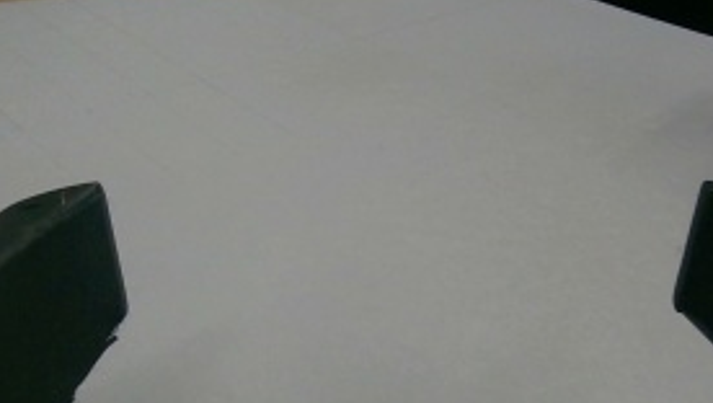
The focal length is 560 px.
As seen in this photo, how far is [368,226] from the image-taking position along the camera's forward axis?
0.709 ft

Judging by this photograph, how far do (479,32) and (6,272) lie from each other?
409mm

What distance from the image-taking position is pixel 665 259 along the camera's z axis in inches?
8.65

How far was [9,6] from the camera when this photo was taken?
0.355m

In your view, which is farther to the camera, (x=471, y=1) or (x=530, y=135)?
(x=471, y=1)

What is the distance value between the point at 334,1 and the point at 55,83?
0.748ft

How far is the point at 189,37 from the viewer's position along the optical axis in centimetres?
34.7

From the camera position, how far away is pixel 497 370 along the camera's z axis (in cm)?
16.5

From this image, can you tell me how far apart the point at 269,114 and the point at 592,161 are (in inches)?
6.40

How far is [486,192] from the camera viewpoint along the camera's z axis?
0.804 feet

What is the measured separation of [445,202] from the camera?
0.235 metres

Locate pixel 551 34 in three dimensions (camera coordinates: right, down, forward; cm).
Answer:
(15.3, -13.0, 44.5)

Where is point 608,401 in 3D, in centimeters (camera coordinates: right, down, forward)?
(7.5, 5.9, 16.0)

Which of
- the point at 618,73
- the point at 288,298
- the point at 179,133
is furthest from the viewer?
the point at 618,73

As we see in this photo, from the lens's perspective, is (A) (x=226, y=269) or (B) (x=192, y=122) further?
(B) (x=192, y=122)

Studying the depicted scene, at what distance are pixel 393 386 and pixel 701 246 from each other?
0.098 metres

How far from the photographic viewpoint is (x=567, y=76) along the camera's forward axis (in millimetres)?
375

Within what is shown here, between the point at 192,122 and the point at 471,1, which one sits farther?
the point at 471,1

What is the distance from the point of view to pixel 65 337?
0.072m

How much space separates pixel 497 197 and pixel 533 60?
0.601 ft

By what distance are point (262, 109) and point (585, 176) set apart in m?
0.160

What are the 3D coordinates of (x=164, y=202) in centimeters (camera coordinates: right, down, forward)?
(-7.2, 0.1, 21.3)

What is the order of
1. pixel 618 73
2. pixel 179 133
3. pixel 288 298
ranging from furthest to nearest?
pixel 618 73 → pixel 179 133 → pixel 288 298
